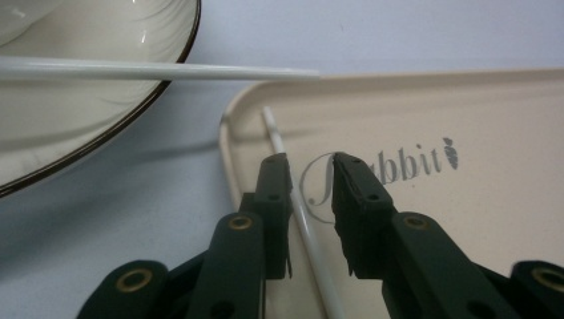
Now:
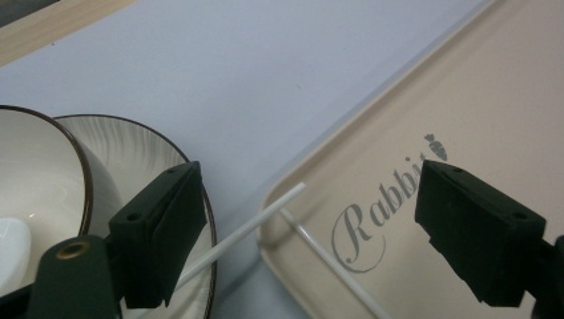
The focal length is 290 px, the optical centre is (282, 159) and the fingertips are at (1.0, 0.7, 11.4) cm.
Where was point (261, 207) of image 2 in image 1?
[246, 90]
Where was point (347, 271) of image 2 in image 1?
[305, 211]
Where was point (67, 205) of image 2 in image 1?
out of view
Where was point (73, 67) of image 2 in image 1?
out of view
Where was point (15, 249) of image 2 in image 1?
out of view
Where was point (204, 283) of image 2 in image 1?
[126, 112]
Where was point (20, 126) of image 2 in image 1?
out of view
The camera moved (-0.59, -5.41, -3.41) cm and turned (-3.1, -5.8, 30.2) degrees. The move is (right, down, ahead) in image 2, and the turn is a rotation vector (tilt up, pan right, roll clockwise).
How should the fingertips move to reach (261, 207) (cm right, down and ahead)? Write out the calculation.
In image 1: (246, 90)
Lens distortion: small
Without the rotation = (246, 90) rotated by (3.1, 5.8, -30.2) degrees = (240, 95)
Shift in y = 95 - 207 = -112 px
Pixels from centre = 95 - 159 = -64 px
Depth = (focal length * move down - pixels from centre * move ahead) / shift = (290 * (-5.41) - (-64) * (-3.41)) / (-112) = (-1568.9 - 218.24) / (-112) = -1787.14 / (-112) = 16.0 cm
Right of the camera = (x - centre x) * depth / focal length = (261 - 282) * 16.0 / 290 = -1.2 cm
Down from the camera = (y - centre y) * depth / focal length = (207 - 159) * 16.0 / 290 = 2.6 cm
From the fingertips = (right, down, depth) - fingertips = (-1.2, 2.6, 16.0) - (1.0, 0.7, 11.4) = (-2.2, 1.9, 4.6) cm
Would closing now pinch that exact spot? no
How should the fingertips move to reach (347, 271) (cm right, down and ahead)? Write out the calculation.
In image 1: (305, 211)
Lens distortion: small
Without the rotation = (305, 211) rotated by (3.1, 5.8, -30.2) degrees = (353, 170)
Shift in y = 170 - 271 = -101 px
Pixels from centre = 170 - 159 = 11 px
Depth = (focal length * move down - pixels from centre * move ahead) / shift = (290 * (-5.41) - 11 * (-3.41)) / (-101) = (-1568.9 - (-37.51)) / (-101) = -1531.39 / (-101) = 15.2 cm
Right of the camera = (x - centre x) * depth / focal length = (347 - 282) * 15.2 / 290 = 3.4 cm
Down from the camera = (y - centre y) * depth / focal length = (271 - 159) * 15.2 / 290 = 5.9 cm
From the fingertips = (right, down, depth) - fingertips = (3.4, 5.9, 15.2) - (1.0, 0.7, 11.4) = (2.4, 5.2, 3.8) cm
Would closing now pinch that exact spot? no
